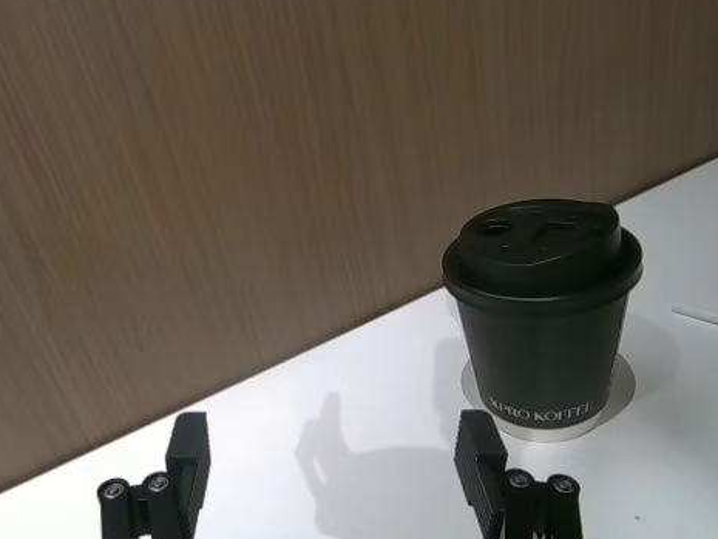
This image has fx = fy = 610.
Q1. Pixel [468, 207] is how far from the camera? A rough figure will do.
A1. 466mm

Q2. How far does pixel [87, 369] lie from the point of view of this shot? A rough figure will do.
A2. 352mm

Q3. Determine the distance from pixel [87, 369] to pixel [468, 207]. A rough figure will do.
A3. 291mm

